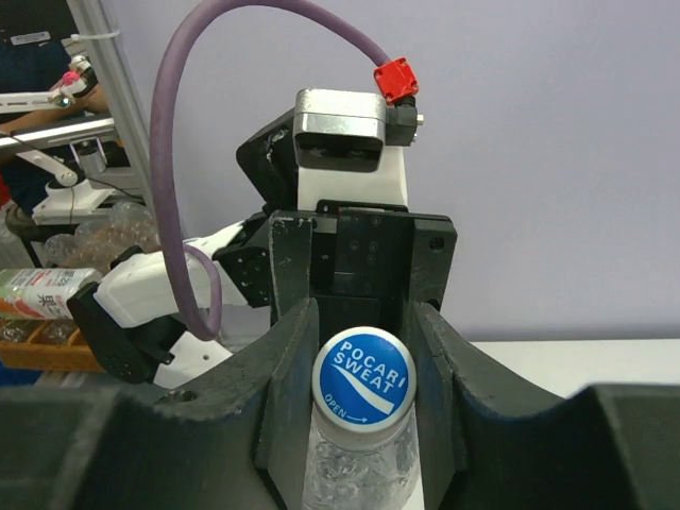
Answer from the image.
In this gripper-camera shot, is the bottle near column 381, row 436 positioned within 60 millimetres of the fingertips, measured point to point? Answer in JSON. Answer: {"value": true}
is the cap near column 362, row 374 farther than 10 millimetres from the gripper fingertips, measured straight-line? Answer in JSON. Answer: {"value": true}
